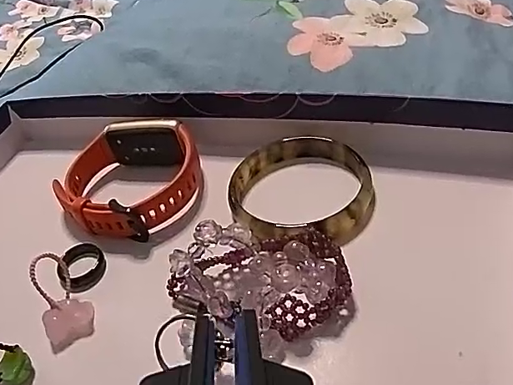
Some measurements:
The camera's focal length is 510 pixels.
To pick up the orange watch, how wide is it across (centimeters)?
6.7
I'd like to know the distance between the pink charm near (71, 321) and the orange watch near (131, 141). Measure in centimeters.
10.1
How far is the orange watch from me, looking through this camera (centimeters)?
25.6
